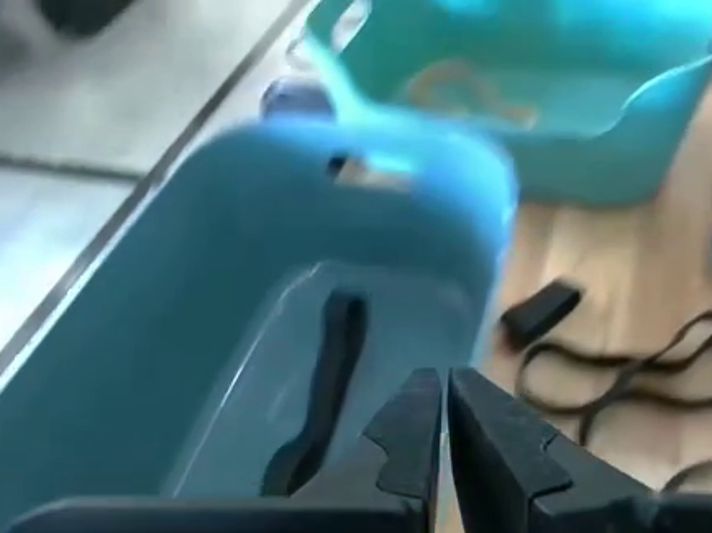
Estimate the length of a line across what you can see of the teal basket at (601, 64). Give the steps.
Real size ~ 23.0 cm
Edges: (335, 102), (698, 102)
Size in pixels = 698 - 335 = 363 px
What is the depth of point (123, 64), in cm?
260.1
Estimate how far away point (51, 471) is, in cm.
24.0
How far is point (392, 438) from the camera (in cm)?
7.2
